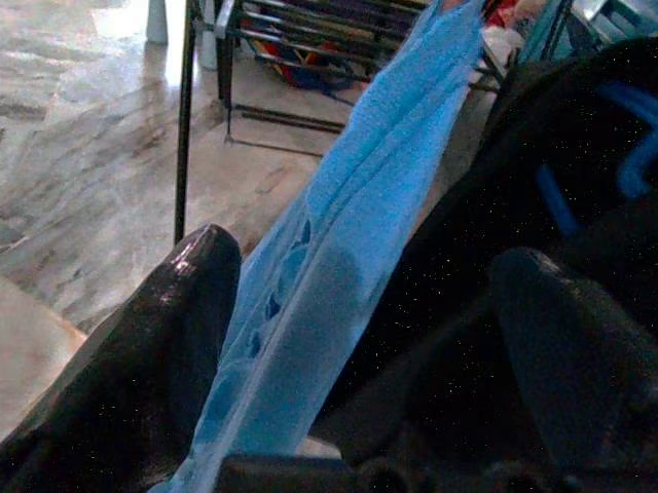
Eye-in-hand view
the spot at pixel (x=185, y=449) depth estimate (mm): 73
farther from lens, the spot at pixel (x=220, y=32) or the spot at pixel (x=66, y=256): spot at pixel (x=66, y=256)
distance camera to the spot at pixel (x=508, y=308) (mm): 97
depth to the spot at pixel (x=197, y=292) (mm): 73
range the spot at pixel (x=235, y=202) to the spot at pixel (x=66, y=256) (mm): 402
